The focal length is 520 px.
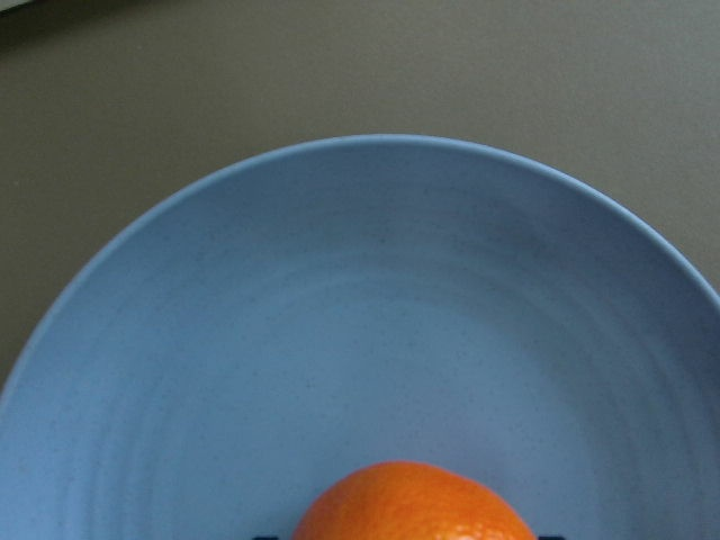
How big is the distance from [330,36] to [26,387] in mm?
147

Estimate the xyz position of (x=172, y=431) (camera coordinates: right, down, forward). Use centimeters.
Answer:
(-6.0, 5.1, 16.4)

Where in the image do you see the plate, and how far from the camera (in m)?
(339, 305), 0.170 m

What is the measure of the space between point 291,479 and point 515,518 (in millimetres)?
69

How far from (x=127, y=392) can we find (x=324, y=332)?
0.205ft

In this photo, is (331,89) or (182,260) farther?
(331,89)

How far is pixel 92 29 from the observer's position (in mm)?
185

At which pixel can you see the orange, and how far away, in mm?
[411, 503], 124 mm

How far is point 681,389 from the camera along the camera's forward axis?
15.5 centimetres

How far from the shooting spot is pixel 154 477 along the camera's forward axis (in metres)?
0.162

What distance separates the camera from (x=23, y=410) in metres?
0.143

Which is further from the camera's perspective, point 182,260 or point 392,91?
point 392,91

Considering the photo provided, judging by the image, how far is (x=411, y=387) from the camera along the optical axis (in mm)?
167

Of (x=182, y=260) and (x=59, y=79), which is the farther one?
(x=59, y=79)

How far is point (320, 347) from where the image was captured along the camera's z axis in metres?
0.169

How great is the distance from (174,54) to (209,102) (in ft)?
0.072

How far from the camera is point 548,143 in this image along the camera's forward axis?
0.180 meters

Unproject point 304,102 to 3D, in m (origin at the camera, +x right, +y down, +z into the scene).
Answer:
(-0.020, -0.058, 0.182)

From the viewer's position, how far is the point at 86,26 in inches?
7.29
